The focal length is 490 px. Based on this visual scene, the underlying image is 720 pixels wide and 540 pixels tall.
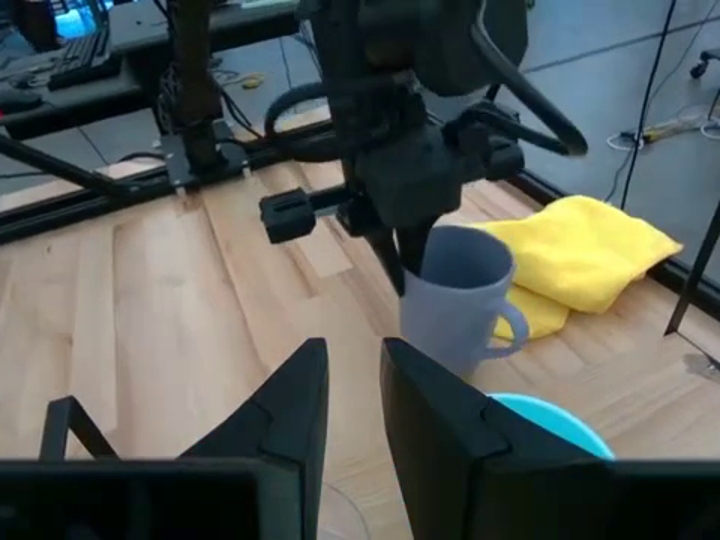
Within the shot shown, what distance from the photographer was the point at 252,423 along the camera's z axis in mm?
66

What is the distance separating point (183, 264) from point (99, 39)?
3.290 ft

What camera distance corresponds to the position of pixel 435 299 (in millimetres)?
362

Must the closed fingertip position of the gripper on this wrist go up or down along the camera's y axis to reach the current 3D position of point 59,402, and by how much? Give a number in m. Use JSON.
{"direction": "down", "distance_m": 0.043}

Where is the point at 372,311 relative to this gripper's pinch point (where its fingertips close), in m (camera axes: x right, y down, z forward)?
(0.011, 0.024, 0.409)

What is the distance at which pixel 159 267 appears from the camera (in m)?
0.606

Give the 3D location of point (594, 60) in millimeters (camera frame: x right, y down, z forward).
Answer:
(1864, -1671, 4057)

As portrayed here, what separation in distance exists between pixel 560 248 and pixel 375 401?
0.773 ft

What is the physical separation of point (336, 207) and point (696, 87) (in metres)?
4.047

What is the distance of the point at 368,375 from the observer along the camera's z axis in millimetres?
452

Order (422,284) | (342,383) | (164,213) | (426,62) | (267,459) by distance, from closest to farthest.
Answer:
1. (267,459)
2. (426,62)
3. (422,284)
4. (342,383)
5. (164,213)

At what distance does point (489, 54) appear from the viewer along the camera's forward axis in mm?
251

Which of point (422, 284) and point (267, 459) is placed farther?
point (422, 284)

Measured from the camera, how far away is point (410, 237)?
359mm

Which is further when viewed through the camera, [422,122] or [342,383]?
[342,383]

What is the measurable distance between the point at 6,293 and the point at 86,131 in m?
0.637

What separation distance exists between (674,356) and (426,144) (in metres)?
0.249

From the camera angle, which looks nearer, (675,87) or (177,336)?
(177,336)

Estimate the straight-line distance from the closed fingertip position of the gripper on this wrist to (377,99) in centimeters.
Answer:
23.1

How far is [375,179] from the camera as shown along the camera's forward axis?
1.002 ft

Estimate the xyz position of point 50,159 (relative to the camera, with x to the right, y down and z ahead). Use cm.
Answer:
(-44.9, -16.0, 66.9)

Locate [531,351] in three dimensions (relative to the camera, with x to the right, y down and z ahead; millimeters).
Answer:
(154, 74, 454)

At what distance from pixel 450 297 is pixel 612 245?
0.788 feet

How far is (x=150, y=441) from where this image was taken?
1.320 feet

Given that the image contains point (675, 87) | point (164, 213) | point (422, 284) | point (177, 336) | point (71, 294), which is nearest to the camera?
point (422, 284)

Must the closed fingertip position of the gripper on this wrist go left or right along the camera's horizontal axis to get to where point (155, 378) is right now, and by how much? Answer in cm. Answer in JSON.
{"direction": "left", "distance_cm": 20.1}

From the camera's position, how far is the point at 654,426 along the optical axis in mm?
340
